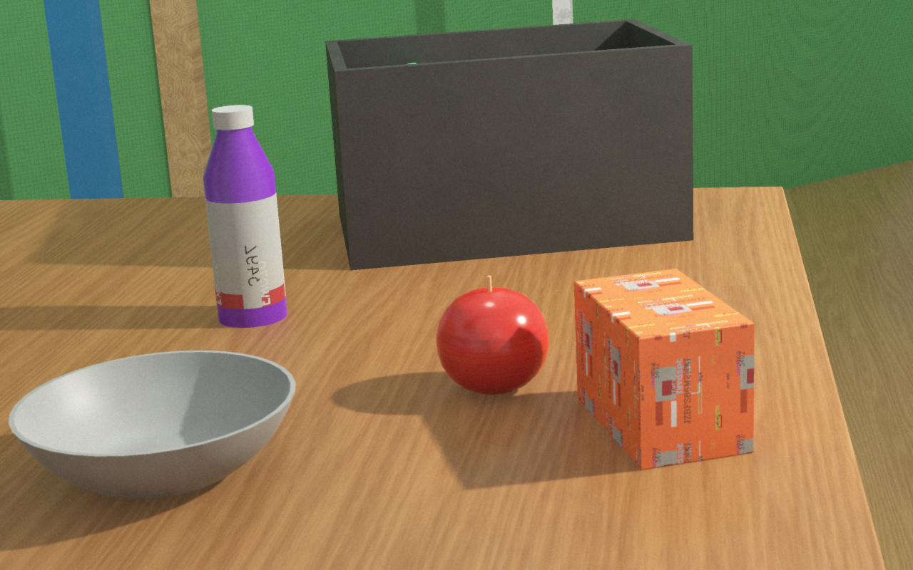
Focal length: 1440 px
the bowl at (x=154, y=420) distance from viewpoint: 89.4 cm
the bottle at (x=243, y=224) camera depth: 107.2 cm
the bowl at (x=154, y=420) / the box at (x=665, y=368) distance: 31.9 cm
measured depth of the box at (x=665, y=368): 79.8 cm
measured depth of the point at (x=596, y=179): 123.3 cm
depth offset the point at (x=212, y=131) relative to the point at (x=39, y=303): 262.6 cm
